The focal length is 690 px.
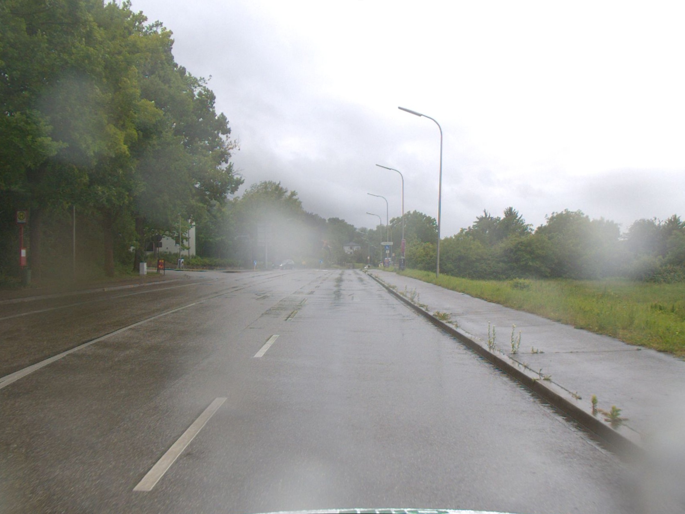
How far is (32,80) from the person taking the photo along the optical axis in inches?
825

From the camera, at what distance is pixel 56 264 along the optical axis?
124 feet

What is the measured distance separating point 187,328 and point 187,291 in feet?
49.0

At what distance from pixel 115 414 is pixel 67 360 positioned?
3.79m

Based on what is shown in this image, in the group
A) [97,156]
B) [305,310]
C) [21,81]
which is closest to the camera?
[305,310]

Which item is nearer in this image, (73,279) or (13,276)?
(13,276)

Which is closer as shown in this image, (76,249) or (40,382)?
(40,382)

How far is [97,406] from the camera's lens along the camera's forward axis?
6921 mm

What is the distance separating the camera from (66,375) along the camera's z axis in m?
8.74

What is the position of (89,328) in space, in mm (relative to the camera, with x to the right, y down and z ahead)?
(-5116, 1382, 14103)

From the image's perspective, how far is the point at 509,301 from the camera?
62.9 ft

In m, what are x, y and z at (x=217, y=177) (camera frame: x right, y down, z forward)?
(-8.74, -5.32, 48.64)

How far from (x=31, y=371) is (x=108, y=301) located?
44.5 feet

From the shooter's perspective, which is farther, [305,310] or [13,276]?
[13,276]

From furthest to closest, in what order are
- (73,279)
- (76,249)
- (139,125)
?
(76,249), (73,279), (139,125)

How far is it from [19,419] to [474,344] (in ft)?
25.0

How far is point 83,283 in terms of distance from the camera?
121 feet

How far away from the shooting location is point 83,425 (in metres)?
6.09

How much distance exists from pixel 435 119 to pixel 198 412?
31.7 metres

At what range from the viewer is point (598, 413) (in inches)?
250

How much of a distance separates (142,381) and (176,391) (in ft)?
3.28

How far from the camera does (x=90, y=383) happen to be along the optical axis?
8.17m

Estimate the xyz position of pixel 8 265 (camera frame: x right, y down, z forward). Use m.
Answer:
(-16.46, 0.40, 34.45)
